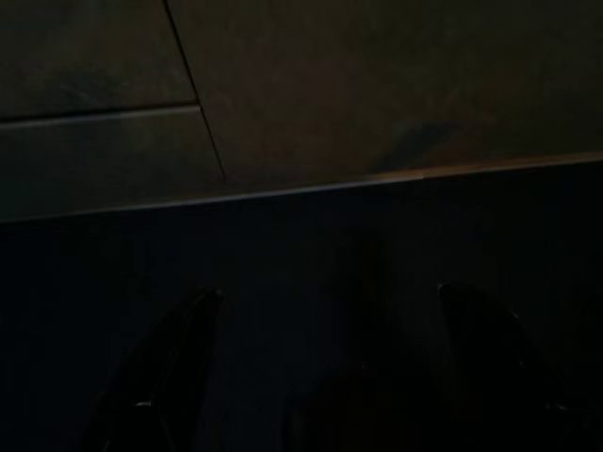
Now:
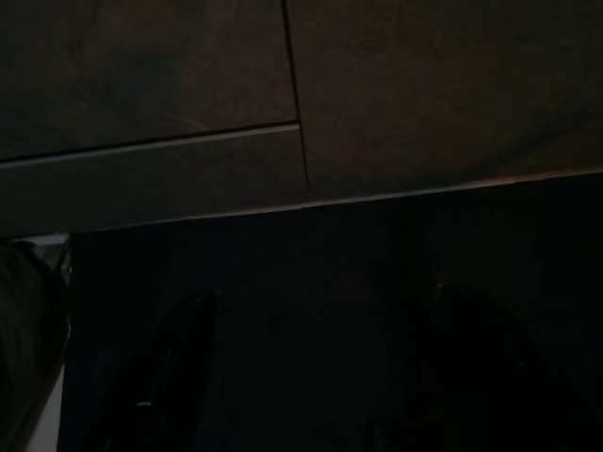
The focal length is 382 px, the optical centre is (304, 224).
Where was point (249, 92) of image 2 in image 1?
[141, 68]
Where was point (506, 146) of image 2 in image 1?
[402, 137]
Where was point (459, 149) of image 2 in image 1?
[360, 138]
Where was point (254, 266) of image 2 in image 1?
[178, 260]
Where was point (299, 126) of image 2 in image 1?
[200, 108]
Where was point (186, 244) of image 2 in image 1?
[106, 239]
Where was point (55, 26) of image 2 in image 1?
out of view
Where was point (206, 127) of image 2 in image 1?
[104, 104]
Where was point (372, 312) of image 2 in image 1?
[295, 302]
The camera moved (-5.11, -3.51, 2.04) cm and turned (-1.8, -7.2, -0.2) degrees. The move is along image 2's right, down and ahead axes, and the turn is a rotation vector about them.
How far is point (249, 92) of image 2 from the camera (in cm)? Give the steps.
In image 1: (141, 68)
Lens distortion: small
With the camera's turn undone = (141, 68) rotated by (1.8, 7.2, 0.2) degrees = (194, 61)
Shift in x = 194 − 249 = -55 px
Pixels from centre = 194 − 304 = -110 px
Depth = (focal length × move right − pixels from centre × move ahead) ÷ shift = (382 × (-5.11) − (-110) × 2.04) ÷ (-55) = (-1952.02 − (-224.4)) ÷ (-55) = -1727.62 ÷ (-55) = 31.4 cm
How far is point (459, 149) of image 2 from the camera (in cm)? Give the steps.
In image 1: (360, 138)
Lens distortion: small
With the camera's turn undone = (360, 138) rotated by (1.8, 7.2, 0.2) degrees = (411, 123)
Shift in x = 411 − 459 = -48 px
Pixels from centre = 411 − 304 = 107 px
Depth = (focal length × move right − pixels from centre × move ahead) ÷ shift = (382 × (-5.11) − 107 × 2.04) ÷ (-48) = (-1952.02 − 218.28) ÷ (-48) = -2170.3 ÷ (-48) = 45.2 cm
